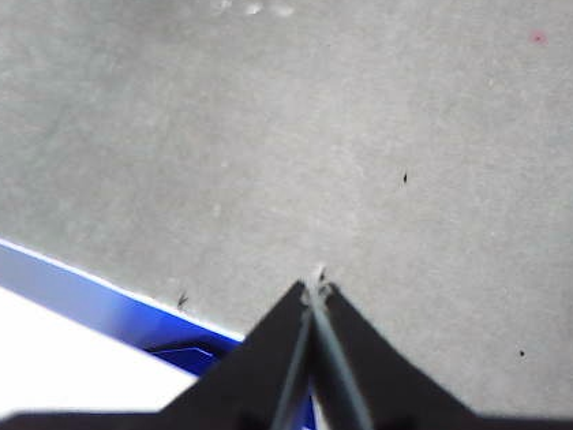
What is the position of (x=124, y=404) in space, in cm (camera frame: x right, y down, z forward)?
(-10.0, 11.8, 40.0)

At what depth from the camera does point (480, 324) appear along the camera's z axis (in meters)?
0.353

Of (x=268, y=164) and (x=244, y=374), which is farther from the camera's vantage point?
(x=268, y=164)

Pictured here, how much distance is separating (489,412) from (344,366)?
11.04 inches

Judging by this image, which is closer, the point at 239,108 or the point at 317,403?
the point at 317,403

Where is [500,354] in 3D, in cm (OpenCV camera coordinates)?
(12.0, 7.8, 34.6)

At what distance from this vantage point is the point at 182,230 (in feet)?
1.335

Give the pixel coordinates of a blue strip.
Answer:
(51, 280)

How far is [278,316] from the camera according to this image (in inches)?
4.34

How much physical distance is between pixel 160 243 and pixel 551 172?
0.251m

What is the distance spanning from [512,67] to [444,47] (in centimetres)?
4.7

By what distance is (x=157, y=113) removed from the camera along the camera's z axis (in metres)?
0.436

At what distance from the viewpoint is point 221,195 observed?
409 mm

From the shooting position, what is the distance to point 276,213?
398 mm

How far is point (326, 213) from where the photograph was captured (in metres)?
0.391

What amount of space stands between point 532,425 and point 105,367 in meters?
0.380

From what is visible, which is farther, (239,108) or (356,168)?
(239,108)

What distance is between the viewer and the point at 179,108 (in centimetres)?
43.4
